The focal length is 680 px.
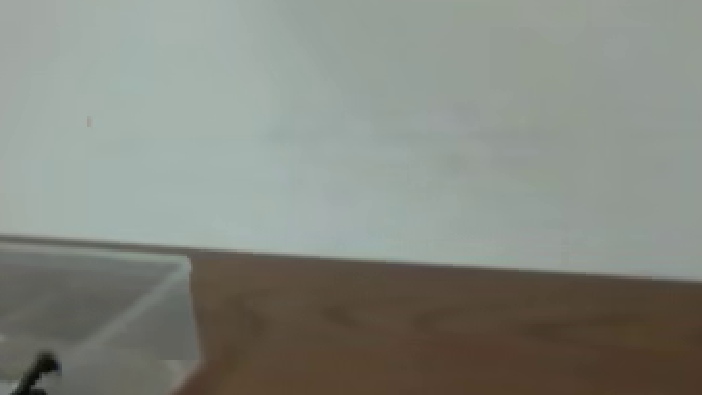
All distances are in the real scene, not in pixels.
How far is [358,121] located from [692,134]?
305mm

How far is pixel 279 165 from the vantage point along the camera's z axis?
0.740 m

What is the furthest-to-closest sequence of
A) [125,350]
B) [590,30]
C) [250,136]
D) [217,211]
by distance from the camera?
[217,211]
[250,136]
[590,30]
[125,350]

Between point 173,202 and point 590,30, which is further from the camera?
point 173,202

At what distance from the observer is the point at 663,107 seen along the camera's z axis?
54.5cm

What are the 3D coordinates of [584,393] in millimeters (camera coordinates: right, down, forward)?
(168, 141, 476)

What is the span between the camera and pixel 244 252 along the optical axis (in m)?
0.811

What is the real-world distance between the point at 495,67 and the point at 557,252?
18.8cm

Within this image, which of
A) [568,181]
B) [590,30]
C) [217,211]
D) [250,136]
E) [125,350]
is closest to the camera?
[125,350]

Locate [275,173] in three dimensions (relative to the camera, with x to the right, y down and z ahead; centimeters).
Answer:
(-8.2, -2.6, 74.7)

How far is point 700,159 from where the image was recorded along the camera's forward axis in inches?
21.57

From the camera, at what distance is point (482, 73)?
59.9 centimetres

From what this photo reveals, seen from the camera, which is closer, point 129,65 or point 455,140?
point 455,140

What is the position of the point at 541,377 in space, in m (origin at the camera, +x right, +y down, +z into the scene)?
(0.144, 0.136, 0.502)

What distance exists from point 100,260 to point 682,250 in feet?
1.709

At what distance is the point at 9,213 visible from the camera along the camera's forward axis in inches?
38.82

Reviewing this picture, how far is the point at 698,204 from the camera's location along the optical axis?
22.20 inches

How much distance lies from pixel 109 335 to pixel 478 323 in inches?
11.89

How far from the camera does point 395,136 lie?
26.12 inches

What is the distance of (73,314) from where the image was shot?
66.2 cm

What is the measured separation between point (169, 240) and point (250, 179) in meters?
0.170

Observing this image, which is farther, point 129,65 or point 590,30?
point 129,65

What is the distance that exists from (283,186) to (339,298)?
0.497 feet
